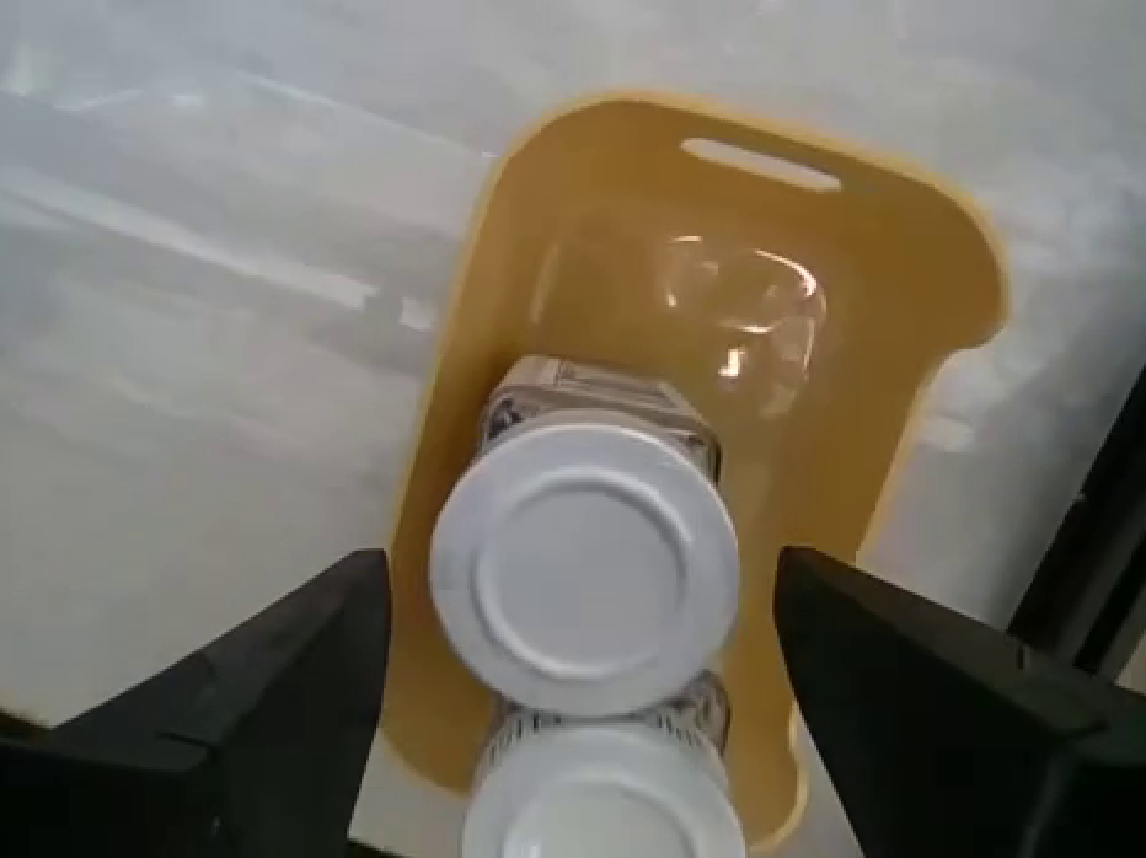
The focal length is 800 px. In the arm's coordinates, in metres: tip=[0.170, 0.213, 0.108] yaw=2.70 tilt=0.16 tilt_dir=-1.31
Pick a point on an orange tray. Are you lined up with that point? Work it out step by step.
Orange tray: pixel (945, 222)
Where the gripper would land: (596, 555)
Offset right in the picture ≈ 0.064 m
Offset up in the picture ≈ 0.049 m
Picture right, in the arm's axes = (cos(yaw), sin(yaw)) = (cos(2.70), sin(2.70)) = (-0.904, 0.427)
Picture up, in the arm's axes = (-sin(yaw), cos(yaw)) = (-0.427, -0.904)
Move = offset right · picture right + offset up · picture up = 0.064 · (-0.904, 0.427) + 0.049 · (-0.427, -0.904) = (-0.079, -0.017) m
Goal = tip + move = (0.170, 0.213) + (-0.079, -0.017) = (0.091, 0.196) m
Distance to move = √((-0.079)² + (-0.017)²) = 0.081 m
Lined up (within 0.02 m)? 0.081 ≥ 0.02, so no
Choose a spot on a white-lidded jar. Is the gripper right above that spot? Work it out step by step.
White-lidded jar: pixel (581, 571)
Where the gripper would land: (596, 555)
Offset right in the picture ≈ -0.002 m
Offset up in the picture ≈ -0.003 m
Picture right, in the arm's axes = (cos(yaw), sin(yaw)) = (cos(2.70), sin(2.70)) = (-0.904, 0.427)
Picture up, in the arm's axes = (-sin(yaw), cos(yaw)) = (-0.427, -0.904)
Move = offset right · picture right + offset up · picture up = -0.002 · (-0.904, 0.427) + (-0.003) · (-0.427, -0.904) = (0.003, 0.002) m
Goal = tip + move = (0.170, 0.213) + (0.003, 0.002) = (0.173, 0.215) m
Distance to move = √(0.003² + 0.002²) = 0.004 m
Lined up (within 0.02 m)? 0.004 < 0.02, so yes
